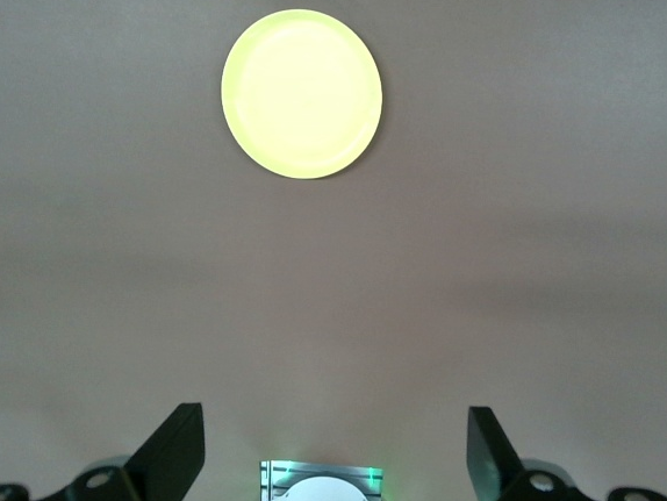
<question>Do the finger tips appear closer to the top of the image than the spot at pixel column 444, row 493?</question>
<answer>Yes.</answer>
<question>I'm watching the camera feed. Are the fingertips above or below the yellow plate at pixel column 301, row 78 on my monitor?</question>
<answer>In the picture, the fingertips are below the yellow plate at pixel column 301, row 78.</answer>
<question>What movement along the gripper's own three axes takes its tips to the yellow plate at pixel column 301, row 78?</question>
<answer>About 65 mm to the left, 220 mm up and 384 mm forward.</answer>
